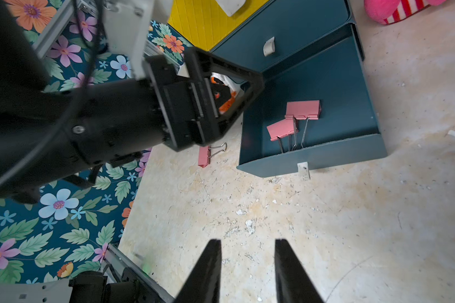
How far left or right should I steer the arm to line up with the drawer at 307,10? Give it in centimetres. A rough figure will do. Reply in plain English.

The sideways correction needed to align the end effector with the drawer at 307,10 is 7 centimetres right.

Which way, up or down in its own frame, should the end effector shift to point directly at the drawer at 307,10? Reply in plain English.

In the end effector's frame, pointing straight at the drawer at 307,10 requires the gripper to move up.

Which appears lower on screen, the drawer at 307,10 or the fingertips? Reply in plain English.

The fingertips are lower in the photo.

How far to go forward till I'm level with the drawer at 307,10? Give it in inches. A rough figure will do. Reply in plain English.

Depth-wise, along the approach, the drawer at 307,10 lies in front of the fingers by 8 inches.

